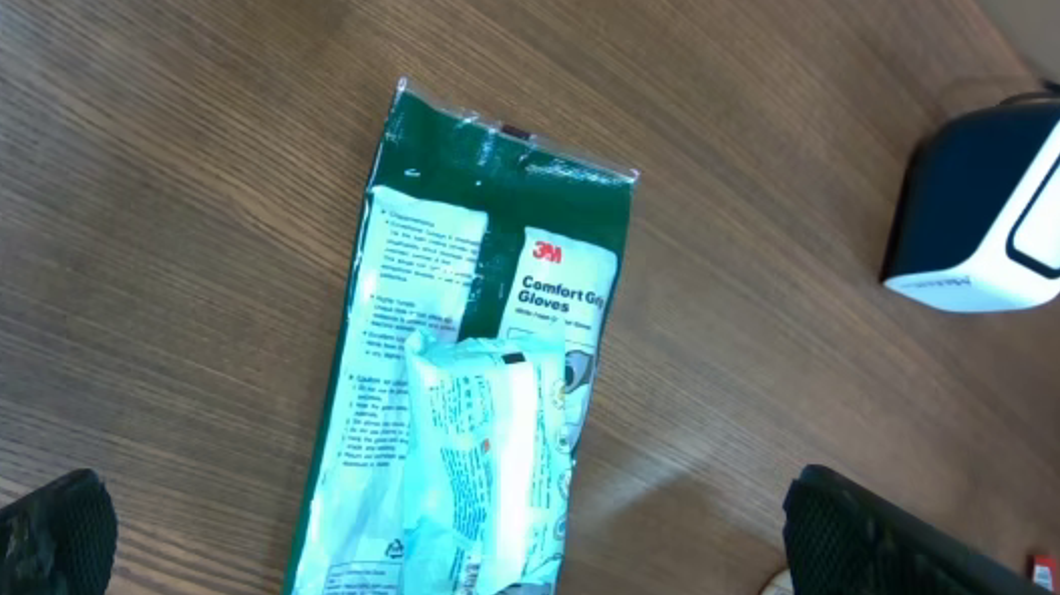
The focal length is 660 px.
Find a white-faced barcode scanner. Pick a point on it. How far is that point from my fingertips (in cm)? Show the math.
Where the fingertips would meet: pixel (445, 506), depth ~ 9.5 cm
White-faced barcode scanner: pixel (996, 214), depth ~ 35.5 cm
Forward = object depth - fingertip depth = 35.5 - 9.5 = 26.0 cm
Right of the fingertips ~ 30.1 cm
Down from the fingertips ~ -6.7 cm
Total distance = sqrt(forward**2 + right**2 + down**2) = sqrt(26.0**2 + 30.1**2 + (-6.7)**2) = 40.3 cm
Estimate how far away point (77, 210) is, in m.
0.237
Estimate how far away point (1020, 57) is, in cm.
46.9
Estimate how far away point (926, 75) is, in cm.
42.8
